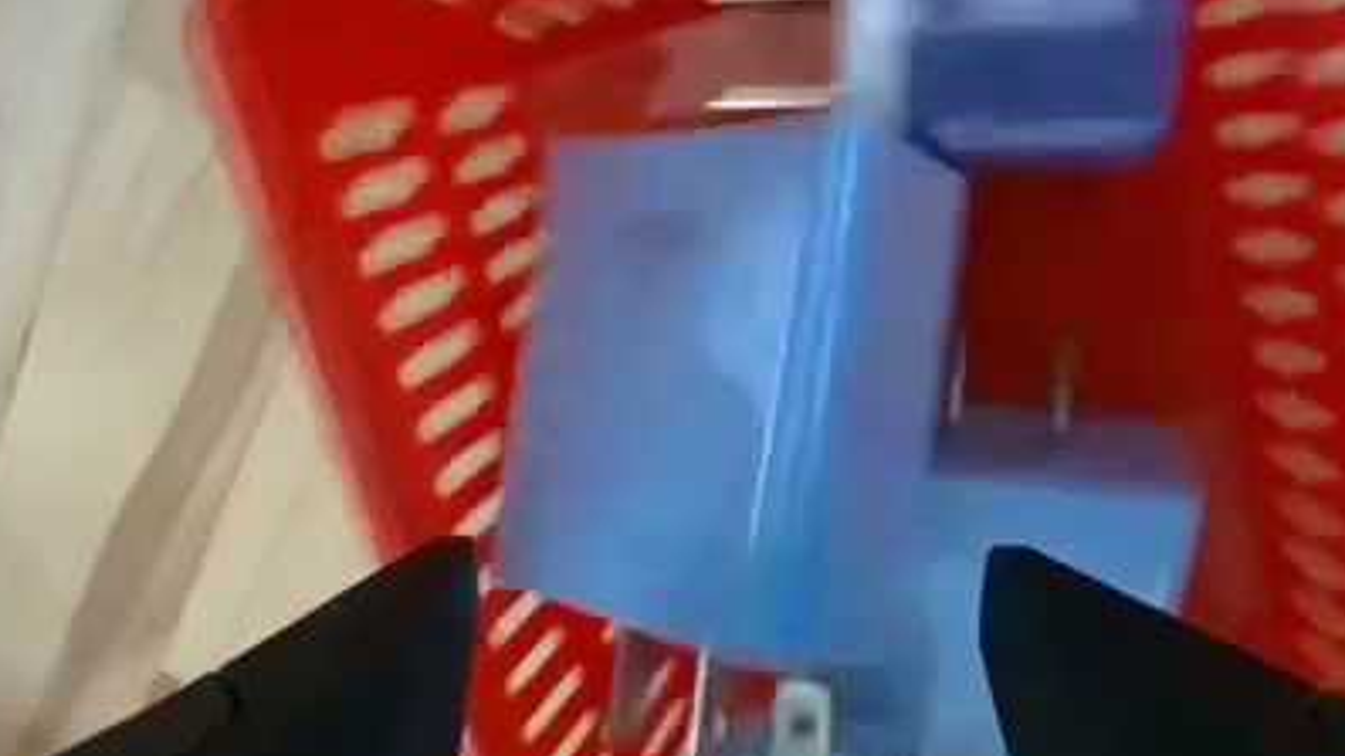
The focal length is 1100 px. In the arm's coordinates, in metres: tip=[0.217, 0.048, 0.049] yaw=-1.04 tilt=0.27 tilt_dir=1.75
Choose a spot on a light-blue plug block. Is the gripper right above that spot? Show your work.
Light-blue plug block: pixel (723, 432)
Going straight down, the gripper lands at: (724, 589)
Offset right in the image ≈ -0.001 m
Offset up in the image ≈ 0.016 m
Image right, in the arm's axes = (cos(yaw), sin(yaw)) = (cos(-1.04), sin(-1.04)) = (0.506, -0.862)
Image up, in the arm's axes = (-sin(yaw), cos(yaw)) = (0.862, 0.506)
Move = offset right × image right + offset up × image up = -0.001 × (0.506, -0.862) + 0.016 × (0.862, 0.506) = (0.013, 0.009) m
New position = tip + move = (0.217, 0.048) + (0.013, 0.009) = (0.230, 0.057) m
Distance to move = √(0.013² + 0.009²) = 0.016 m
Lined up (within 0.02 m)? 0.016 < 0.02, so yes
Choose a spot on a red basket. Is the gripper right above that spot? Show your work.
Red basket: pixel (1278, 279)
Going straight down, the gripper lands at: (724, 589)
Offset right in the image ≈ 0.058 m
Offset up in the image ≈ 0.027 m
Image right, in the arm's axes = (cos(yaw), sin(yaw)) = (cos(-1.04), sin(-1.04)) = (0.506, -0.862)
Image up, in the arm's axes = (-sin(yaw), cos(yaw)) = (0.862, 0.506)
Move = offset right × image right + offset up × image up = 0.058 × (0.506, -0.862) + 0.027 × (0.862, 0.506) = (0.053, -0.036) m
New position = tip + move = (0.217, 0.048) + (0.053, -0.036) = (0.270, 0.012) m
Distance to move = √(0.053² + (-0.036)²) = 0.064 m
Lined up (within 0.02 m)? 0.064 ≥ 0.02, so no
